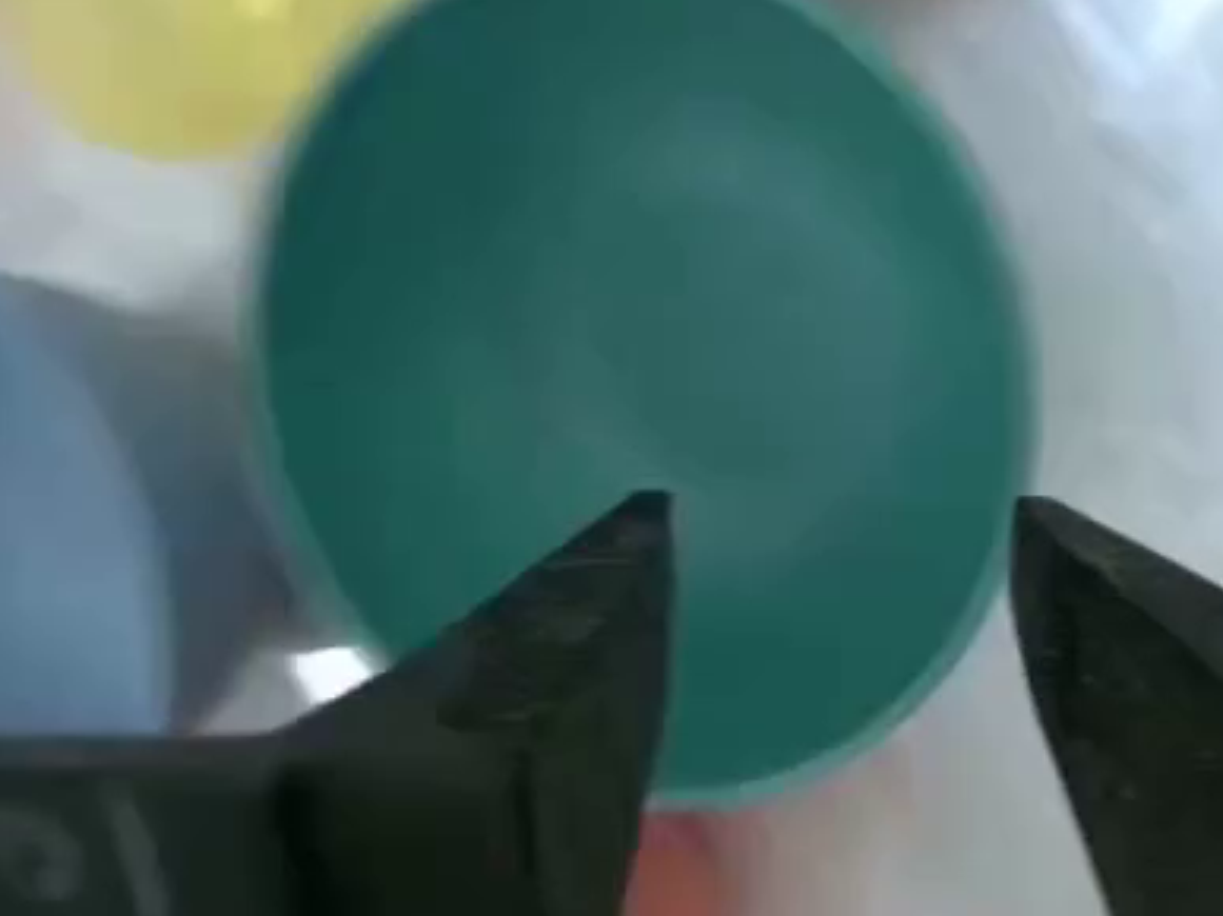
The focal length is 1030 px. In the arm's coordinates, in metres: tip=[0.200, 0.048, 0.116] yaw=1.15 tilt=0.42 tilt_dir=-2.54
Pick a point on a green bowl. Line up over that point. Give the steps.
Green bowl: at (636, 276)
Spot straight below the gripper: (985, 381)
Offset right in the picture: about -0.087 m
Offset up in the picture: about 0.018 m
Picture right, in the arm's axes = (cos(yaw), sin(yaw)) = (cos(1.15), sin(1.15)) = (0.408, 0.913)
Picture up, in the arm's axes = (-sin(yaw), cos(yaw)) = (-0.913, 0.408)
Move = offset right * picture right + offset up * picture up = -0.087 * (0.408, 0.913) + 0.018 * (-0.913, 0.408) = (-0.052, -0.072) m
Goal = tip + move = (0.200, 0.048) + (-0.052, -0.072) = (0.148, -0.024) m
Distance to move = sqrt((-0.052)^2 + (-0.072)^2) = 0.089 m
Lined up to begin with (within 0.02 m)? 0.089 >= 0.02, so no
